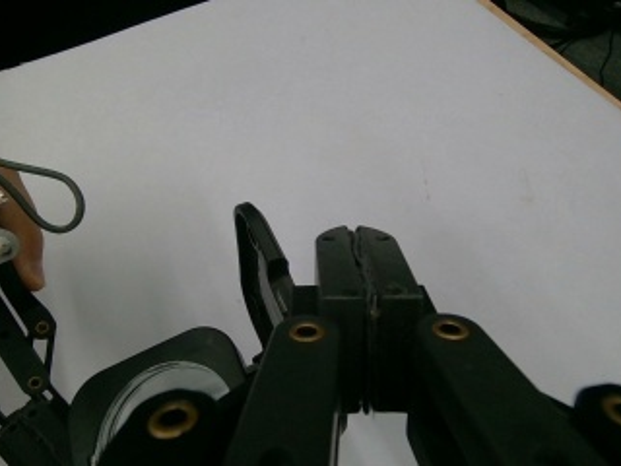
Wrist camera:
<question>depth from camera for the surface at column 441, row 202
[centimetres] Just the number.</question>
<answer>30.6</answer>
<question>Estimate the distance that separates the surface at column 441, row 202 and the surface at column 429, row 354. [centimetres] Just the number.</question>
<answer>25.7</answer>
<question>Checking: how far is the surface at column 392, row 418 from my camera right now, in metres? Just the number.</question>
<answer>0.238</answer>
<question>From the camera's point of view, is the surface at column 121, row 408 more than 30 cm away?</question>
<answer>No.</answer>
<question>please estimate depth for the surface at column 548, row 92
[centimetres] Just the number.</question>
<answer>35.2</answer>
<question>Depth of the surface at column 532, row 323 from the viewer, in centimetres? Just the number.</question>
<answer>25.7</answer>
